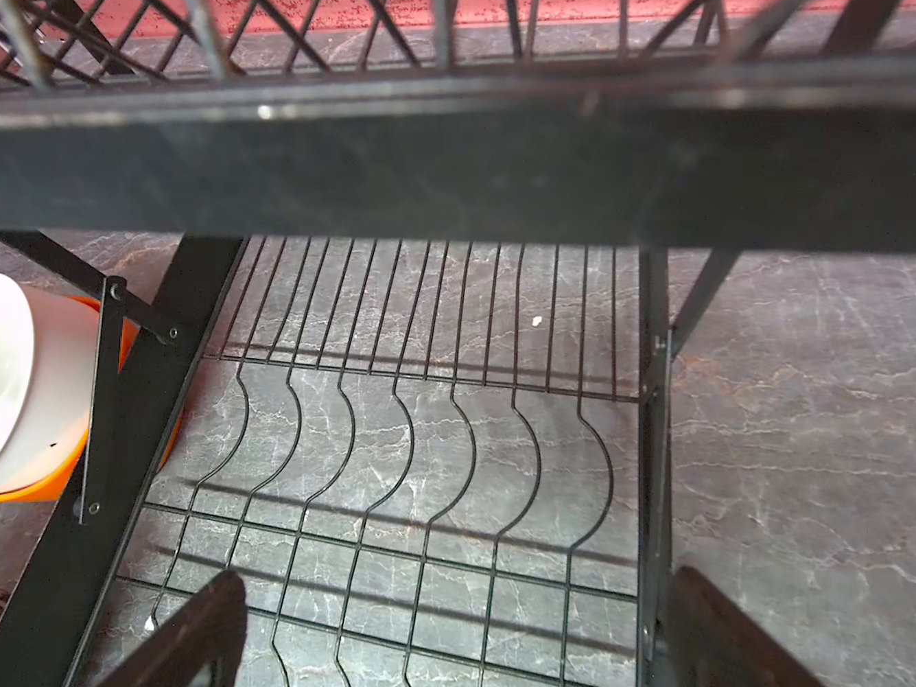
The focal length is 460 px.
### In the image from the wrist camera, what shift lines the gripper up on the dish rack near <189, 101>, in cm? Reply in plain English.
To face the dish rack near <189, 101> head-on, the hand should translate 2.5 centimeters left and 8.7 centimeters up.

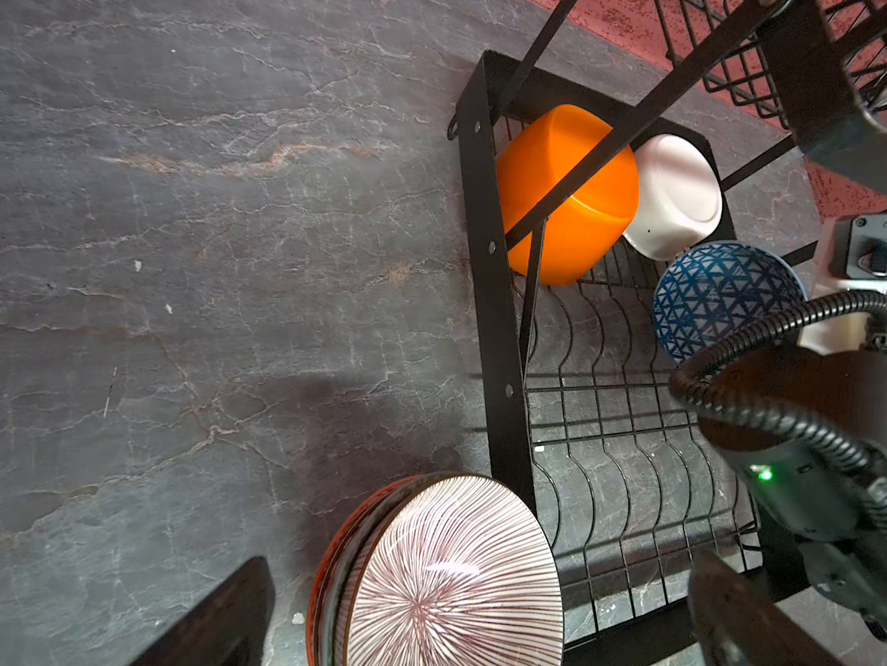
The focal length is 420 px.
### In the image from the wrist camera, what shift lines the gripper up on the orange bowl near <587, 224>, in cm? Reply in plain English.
To face the orange bowl near <587, 224> head-on, the hand should translate 7.4 centimeters right and 2.2 centimeters up.

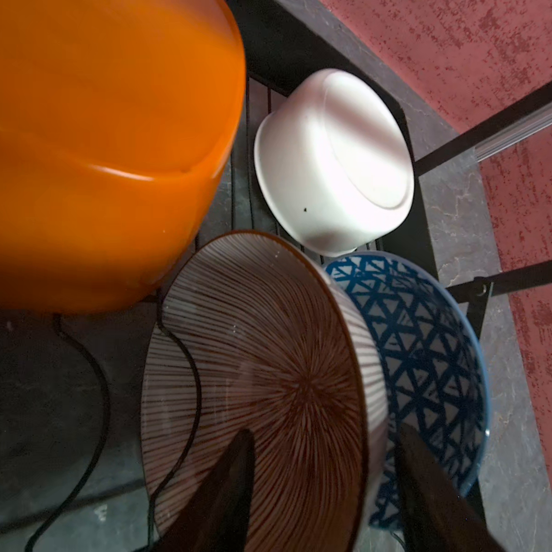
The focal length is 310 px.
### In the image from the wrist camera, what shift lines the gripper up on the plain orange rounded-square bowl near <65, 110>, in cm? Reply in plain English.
To face the plain orange rounded-square bowl near <65, 110> head-on, the hand should translate 5.3 centimeters left and 8.7 centimeters up.

